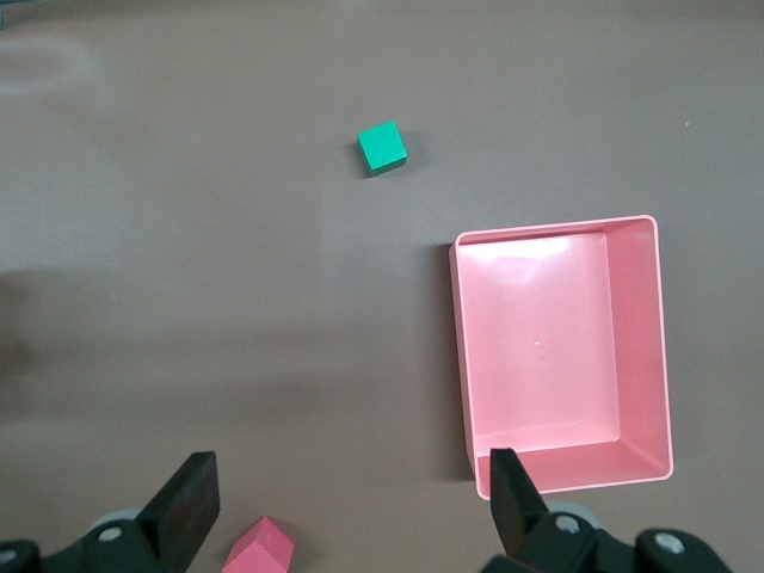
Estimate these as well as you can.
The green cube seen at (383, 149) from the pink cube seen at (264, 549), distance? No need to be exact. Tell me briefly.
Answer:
Roughly 53 cm in a straight line.
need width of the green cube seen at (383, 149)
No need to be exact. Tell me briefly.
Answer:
Around 5 cm, I'd say.
